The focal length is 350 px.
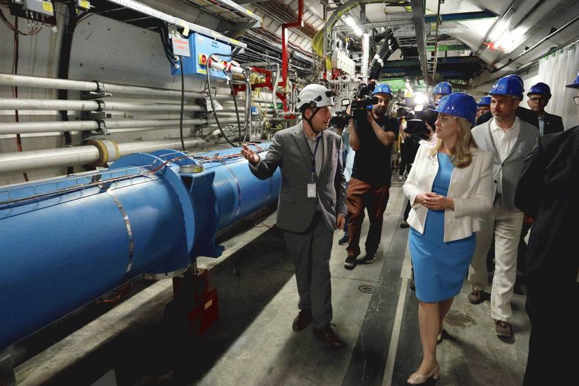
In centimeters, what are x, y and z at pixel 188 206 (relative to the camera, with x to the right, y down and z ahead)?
(-58, 8, 205)

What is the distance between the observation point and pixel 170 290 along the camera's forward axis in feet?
9.78

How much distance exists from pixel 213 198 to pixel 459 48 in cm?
935

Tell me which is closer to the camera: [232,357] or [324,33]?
[232,357]

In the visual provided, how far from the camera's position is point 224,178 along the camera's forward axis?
282 cm

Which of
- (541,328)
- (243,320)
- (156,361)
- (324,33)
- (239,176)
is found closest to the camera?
(541,328)

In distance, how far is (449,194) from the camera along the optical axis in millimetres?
1654

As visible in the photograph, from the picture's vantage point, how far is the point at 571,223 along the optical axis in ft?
3.72

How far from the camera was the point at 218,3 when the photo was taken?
3438mm

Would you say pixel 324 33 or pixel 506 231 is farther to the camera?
pixel 324 33

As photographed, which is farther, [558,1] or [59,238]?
[558,1]

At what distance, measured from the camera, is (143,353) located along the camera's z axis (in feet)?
7.22

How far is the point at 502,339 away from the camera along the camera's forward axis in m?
2.19

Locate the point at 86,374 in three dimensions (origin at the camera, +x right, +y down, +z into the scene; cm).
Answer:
(-118, 106, 207)

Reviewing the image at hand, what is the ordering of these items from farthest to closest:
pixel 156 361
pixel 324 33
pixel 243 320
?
pixel 324 33, pixel 243 320, pixel 156 361

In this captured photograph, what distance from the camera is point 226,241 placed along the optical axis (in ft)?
13.5

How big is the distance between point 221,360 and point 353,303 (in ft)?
3.65

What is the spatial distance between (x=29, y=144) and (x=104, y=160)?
18.5 inches

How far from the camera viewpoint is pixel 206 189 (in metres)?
2.17

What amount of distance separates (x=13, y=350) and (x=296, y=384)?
134 centimetres

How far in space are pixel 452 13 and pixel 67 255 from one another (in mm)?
5858

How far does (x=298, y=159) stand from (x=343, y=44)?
18.7 ft

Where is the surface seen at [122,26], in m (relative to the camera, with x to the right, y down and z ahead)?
(-1.44, -1.45, 3.13)
